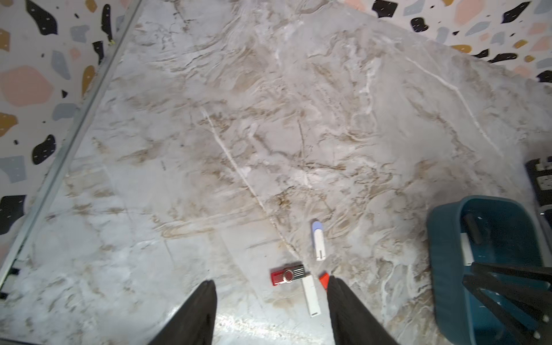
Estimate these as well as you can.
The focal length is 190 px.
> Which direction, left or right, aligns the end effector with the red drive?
right
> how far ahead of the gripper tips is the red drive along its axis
around 14.4 cm
